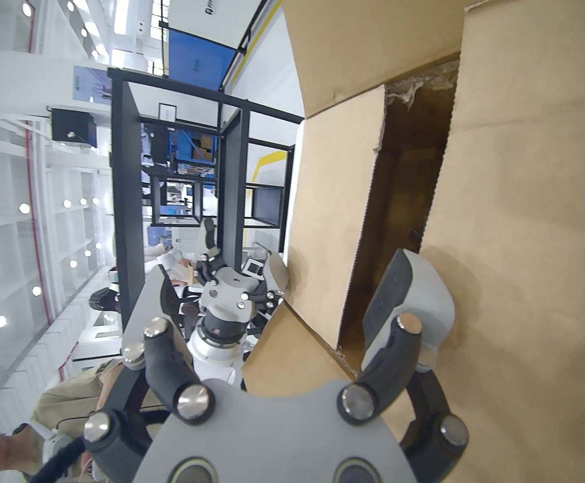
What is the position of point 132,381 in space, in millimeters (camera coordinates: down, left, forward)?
(47, 51, 70)

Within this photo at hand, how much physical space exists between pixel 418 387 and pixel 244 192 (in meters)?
0.649

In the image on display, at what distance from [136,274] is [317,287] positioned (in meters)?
0.693

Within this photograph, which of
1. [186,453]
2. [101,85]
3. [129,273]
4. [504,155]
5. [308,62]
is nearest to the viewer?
[186,453]

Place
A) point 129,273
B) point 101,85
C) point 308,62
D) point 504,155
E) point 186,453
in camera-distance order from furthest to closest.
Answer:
point 101,85 > point 129,273 > point 308,62 > point 504,155 > point 186,453

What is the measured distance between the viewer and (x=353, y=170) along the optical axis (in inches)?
7.17

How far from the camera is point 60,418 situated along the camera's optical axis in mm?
570

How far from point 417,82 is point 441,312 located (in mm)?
144

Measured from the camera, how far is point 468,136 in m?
0.109

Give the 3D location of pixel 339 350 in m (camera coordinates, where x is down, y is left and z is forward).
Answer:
(0.111, -0.052, 0.217)

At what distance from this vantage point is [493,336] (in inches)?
3.98

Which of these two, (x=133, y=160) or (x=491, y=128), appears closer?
(x=491, y=128)

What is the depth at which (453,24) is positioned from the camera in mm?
105

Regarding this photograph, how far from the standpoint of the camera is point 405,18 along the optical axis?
0.123m

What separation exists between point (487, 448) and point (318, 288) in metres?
0.160

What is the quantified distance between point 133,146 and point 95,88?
3.009m

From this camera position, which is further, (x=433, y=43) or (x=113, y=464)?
(x=433, y=43)

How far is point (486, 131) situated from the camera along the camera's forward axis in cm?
10.2

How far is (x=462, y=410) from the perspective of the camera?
0.111 meters

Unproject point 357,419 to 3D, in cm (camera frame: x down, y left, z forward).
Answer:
(4.2, -1.7, 5.0)

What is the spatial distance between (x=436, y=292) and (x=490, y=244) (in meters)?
0.053

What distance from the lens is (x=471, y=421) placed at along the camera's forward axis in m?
0.107

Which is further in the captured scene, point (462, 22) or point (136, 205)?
point (136, 205)
